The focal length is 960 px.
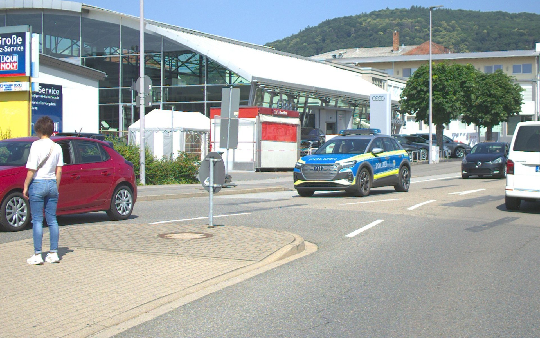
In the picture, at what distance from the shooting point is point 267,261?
1149cm

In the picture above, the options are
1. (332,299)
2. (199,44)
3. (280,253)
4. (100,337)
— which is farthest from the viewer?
(199,44)

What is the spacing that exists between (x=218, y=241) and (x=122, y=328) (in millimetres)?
4936

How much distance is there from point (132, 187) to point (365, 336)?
9.41 metres

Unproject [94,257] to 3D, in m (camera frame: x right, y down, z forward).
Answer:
(-2.09, 1.09, 11.64)

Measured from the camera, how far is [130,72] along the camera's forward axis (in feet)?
194

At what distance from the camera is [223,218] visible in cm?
1696

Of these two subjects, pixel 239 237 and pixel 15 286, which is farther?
pixel 239 237

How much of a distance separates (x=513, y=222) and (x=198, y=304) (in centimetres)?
1086

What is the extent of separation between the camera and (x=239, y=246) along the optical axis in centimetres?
1238

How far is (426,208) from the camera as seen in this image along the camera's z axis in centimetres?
2081

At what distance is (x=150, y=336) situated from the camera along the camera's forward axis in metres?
7.62

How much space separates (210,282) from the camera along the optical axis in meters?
9.93

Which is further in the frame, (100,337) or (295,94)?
(295,94)

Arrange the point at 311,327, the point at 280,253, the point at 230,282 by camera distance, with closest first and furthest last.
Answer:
the point at 311,327, the point at 230,282, the point at 280,253

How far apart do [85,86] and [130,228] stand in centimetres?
3427

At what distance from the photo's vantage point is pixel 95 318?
8103 millimetres

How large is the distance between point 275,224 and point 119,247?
4.21 m

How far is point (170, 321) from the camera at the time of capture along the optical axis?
819cm

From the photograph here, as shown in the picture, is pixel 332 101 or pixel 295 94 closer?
pixel 295 94

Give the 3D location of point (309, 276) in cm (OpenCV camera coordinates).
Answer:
(45, 120, 1059)

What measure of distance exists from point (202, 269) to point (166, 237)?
2.34 meters

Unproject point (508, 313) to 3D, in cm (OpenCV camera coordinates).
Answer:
(218, 133, 875)
